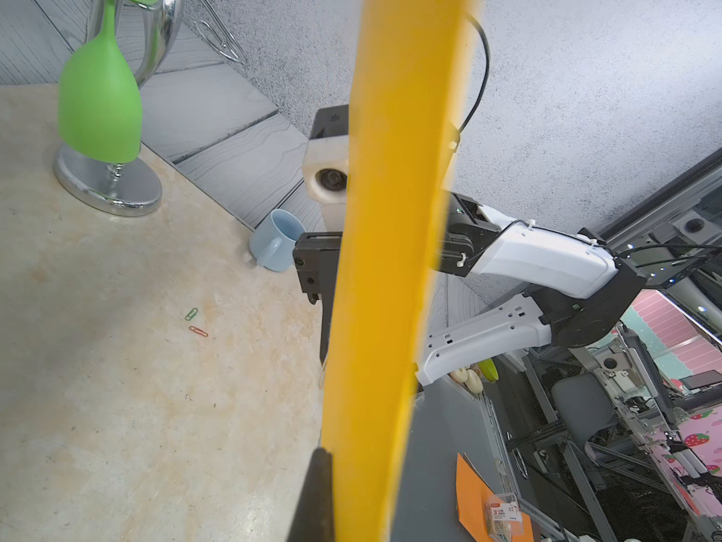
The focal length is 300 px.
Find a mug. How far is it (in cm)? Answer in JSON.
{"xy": [281, 228], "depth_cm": 65.0}
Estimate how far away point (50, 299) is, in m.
0.350
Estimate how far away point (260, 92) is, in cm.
61.5
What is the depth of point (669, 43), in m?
0.487
